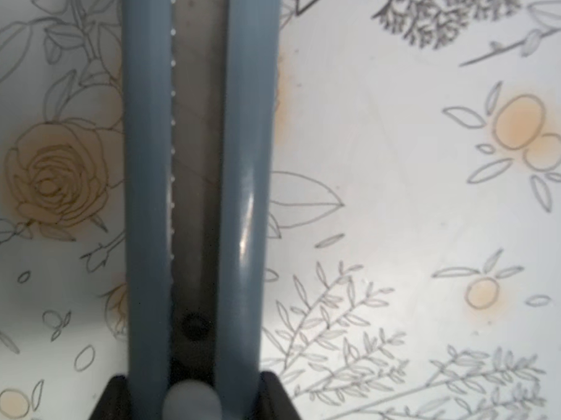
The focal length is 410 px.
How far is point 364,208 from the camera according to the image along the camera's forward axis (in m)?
0.11

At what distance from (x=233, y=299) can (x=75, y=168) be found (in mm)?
51

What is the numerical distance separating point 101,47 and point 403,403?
0.398 feet

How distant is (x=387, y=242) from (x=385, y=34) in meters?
0.05

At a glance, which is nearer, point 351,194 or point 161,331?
point 161,331

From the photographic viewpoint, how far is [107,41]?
0.295 ft

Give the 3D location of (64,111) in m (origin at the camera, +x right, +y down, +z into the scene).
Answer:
(-0.053, -0.022, 0.092)

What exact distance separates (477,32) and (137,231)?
90mm

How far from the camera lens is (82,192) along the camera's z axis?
0.325 ft

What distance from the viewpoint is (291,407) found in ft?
0.28

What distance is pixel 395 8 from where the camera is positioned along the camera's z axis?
101mm

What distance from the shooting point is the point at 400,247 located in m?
0.12

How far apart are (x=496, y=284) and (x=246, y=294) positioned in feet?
0.25

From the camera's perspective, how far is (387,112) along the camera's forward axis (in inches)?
4.26

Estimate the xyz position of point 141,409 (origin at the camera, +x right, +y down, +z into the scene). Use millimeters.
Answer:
(-29, 38, 86)

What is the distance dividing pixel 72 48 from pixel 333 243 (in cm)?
8.1

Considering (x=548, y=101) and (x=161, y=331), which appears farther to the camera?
(x=548, y=101)

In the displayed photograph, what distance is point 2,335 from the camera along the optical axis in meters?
0.11

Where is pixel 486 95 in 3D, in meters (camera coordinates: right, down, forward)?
(0.048, -0.027, 0.112)

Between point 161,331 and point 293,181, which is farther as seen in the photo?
point 293,181

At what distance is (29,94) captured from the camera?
3.52 inches
